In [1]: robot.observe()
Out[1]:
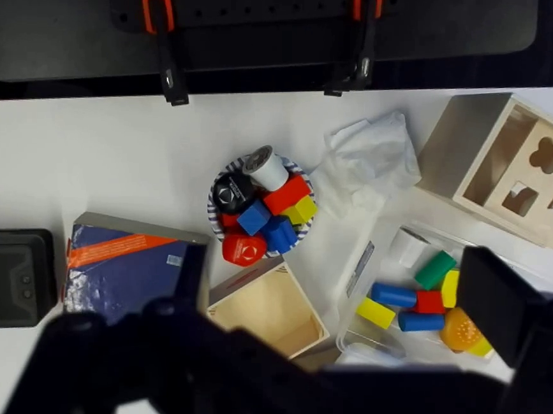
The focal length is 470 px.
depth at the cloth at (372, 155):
0.640 metres.
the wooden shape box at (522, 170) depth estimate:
0.590 metres.
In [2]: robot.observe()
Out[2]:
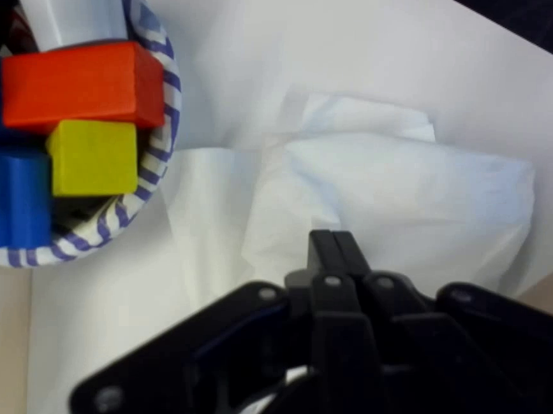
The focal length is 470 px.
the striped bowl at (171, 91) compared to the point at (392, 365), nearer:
The point at (392, 365).
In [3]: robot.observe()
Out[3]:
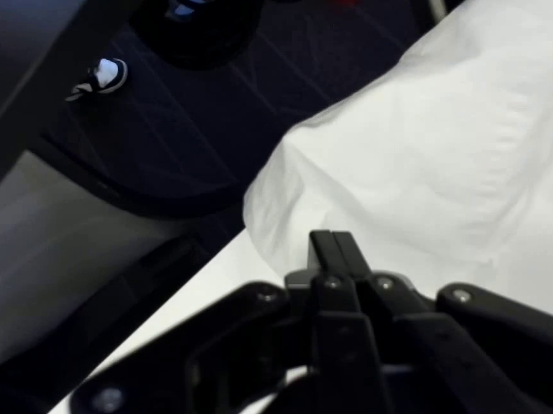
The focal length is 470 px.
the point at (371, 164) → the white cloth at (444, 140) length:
0.032 metres.
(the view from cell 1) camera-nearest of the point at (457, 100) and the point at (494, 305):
The point at (494, 305).
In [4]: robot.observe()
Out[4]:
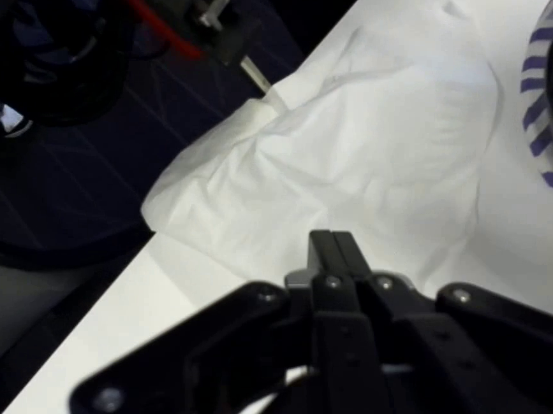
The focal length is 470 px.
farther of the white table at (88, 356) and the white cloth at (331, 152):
The white table.
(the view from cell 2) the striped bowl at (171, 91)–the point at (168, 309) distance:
0.112 metres.
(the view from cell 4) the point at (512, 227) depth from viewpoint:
0.206 metres.
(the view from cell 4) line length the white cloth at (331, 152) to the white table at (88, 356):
0.178 metres.
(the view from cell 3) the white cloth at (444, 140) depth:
0.207 metres.
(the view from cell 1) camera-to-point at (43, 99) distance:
0.615 metres.
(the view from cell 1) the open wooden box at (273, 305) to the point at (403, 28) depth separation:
0.203 metres.
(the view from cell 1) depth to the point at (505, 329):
0.137 metres.
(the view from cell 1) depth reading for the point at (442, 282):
0.715 metres.
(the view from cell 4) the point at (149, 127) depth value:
1.235 metres.
